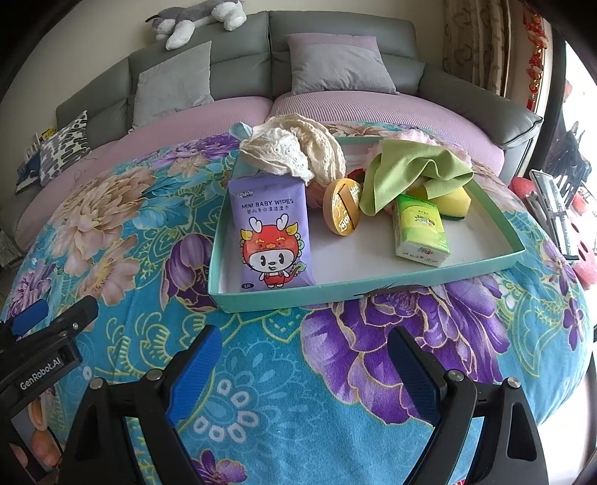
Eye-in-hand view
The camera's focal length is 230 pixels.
The Euclidean distance from the yellow sponge located at (452, 199) to the green cloth located at (413, 171) measures 54 mm.
As the crow flies, the spot at pixel (466, 373) to the green tissue pack located at (419, 230) is 117 mm.
The spot at pixel (425, 365) sits 73 mm from the camera.
Along the optical axis, the teal tray located at (392, 282) is offset behind the spot at pixel (388, 374) by 23 mm.
The depth gap between the flowered blanket located at (354, 373) and the farther round orange puff located at (341, 208) is 47 mm.
Between the green cloth located at (413, 171) and the spot at pixel (253, 448), the one that comes first in depth is the spot at pixel (253, 448).
In camera coordinates, the spot at pixel (381, 187) has a depth of 183 mm.
The nearer to the camera, of the yellow sponge located at (452, 199) and the spot at pixel (466, 373), is the spot at pixel (466, 373).
